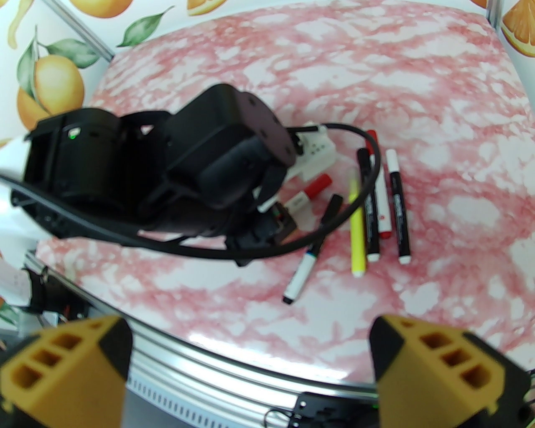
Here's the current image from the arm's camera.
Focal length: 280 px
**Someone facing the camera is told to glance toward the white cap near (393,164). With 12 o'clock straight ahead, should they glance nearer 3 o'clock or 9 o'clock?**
9 o'clock

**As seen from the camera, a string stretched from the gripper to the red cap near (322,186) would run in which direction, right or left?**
right

